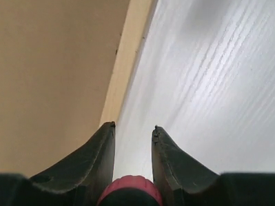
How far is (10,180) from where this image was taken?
0.04 metres

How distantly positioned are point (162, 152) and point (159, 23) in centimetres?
13.6

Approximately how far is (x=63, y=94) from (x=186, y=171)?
208mm

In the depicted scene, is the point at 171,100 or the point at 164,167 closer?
the point at 164,167

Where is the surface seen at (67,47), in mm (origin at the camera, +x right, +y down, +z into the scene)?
(-62, -49, 238)

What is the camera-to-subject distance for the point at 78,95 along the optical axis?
264 millimetres

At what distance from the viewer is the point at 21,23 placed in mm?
236

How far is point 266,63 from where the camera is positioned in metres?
0.21

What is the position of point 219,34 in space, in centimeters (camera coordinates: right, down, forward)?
(6.2, -5.2, 20.4)

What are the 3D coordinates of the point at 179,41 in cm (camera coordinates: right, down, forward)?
(3.3, -4.9, 21.4)

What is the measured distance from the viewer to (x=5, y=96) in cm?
28.8

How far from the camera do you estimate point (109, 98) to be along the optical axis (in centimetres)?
25.9

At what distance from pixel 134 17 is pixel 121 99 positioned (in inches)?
3.16

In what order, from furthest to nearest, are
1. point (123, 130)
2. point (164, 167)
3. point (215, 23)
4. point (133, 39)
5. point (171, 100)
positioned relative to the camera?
1. point (123, 130)
2. point (171, 100)
3. point (133, 39)
4. point (215, 23)
5. point (164, 167)

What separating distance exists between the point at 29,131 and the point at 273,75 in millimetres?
256

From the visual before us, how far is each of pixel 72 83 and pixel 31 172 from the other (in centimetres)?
16.0

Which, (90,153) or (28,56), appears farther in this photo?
(28,56)

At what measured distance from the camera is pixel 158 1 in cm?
20.1

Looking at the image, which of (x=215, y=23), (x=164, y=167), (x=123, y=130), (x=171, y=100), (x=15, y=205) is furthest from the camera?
(x=123, y=130)

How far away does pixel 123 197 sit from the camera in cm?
8.7

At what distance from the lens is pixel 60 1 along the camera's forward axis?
0.22 m

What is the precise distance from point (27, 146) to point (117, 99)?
0.14 meters

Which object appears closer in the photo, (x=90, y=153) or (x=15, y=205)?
(x=15, y=205)
